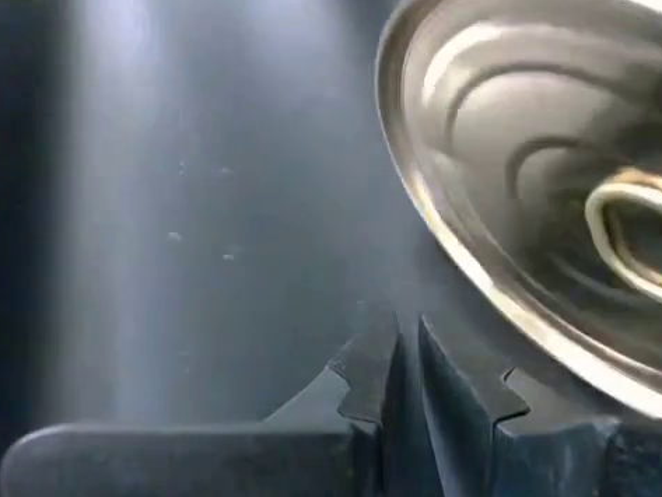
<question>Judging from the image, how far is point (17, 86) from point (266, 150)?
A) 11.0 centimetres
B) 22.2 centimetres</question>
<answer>A</answer>
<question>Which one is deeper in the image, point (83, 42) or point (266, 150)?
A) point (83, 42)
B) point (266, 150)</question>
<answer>A</answer>
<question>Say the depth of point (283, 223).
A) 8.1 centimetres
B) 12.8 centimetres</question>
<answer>B</answer>
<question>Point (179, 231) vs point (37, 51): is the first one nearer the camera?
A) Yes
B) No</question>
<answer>A</answer>
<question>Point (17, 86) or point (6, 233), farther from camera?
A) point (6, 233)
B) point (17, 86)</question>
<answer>B</answer>
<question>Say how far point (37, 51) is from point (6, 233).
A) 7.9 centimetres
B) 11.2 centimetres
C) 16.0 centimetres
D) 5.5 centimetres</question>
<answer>A</answer>
